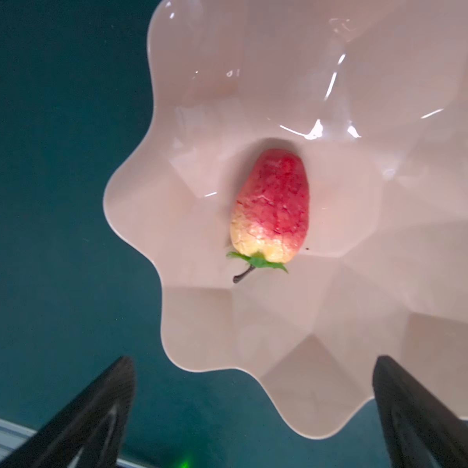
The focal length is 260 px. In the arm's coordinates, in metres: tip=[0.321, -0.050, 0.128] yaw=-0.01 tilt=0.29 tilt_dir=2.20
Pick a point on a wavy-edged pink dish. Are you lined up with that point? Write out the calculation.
Wavy-edged pink dish: at (409, 283)
Going straight down, the gripper lands at: (275, 266)
Error right in the picture ≈ 0.092 m
Error up in the picture ≈ -0.003 m
Picture right, in the arm's axes = (cos(yaw), sin(yaw)) = (cos(-0.01), sin(-0.01)) = (1.000, -0.010)
Picture up, in the arm's axes = (-sin(yaw), cos(yaw)) = (0.010, 1.000)
Move = error right × picture right + error up × picture up = 0.092 × (1.000, -0.010) + (-0.003) × (0.010, 1.000) = (0.092, -0.004) m
Goal = tip + move = (0.321, -0.050) + (0.092, -0.004) = (0.413, -0.054) m
Distance to move = √(0.092² + (-0.004)²) = 0.092 m
Lined up (within 0.02 m)? 0.092 ≥ 0.02, so no
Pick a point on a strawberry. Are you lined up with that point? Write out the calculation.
Strawberry: at (270, 204)
Going straight down, the gripper lands at: (275, 266)
Error right in the picture ≈ -0.001 m
Error up in the picture ≈ 0.049 m
Picture right, in the arm's axes = (cos(yaw), sin(yaw)) = (cos(-0.01), sin(-0.01)) = (1.000, -0.010)
Picture up, in the arm's axes = (-sin(yaw), cos(yaw)) = (0.010, 1.000)
Move = error right × picture right + error up × picture up = -0.001 × (1.000, -0.010) + 0.049 × (0.010, 1.000) = (-0.001, 0.049) m
Goal = tip + move = (0.321, -0.050) + (-0.001, 0.049) = (0.320, -0.001) m
Distance to move = √((-0.001)² + 0.049²) = 0.049 m
Lined up (within 0.02 m)? 0.049 ≥ 0.02, so no
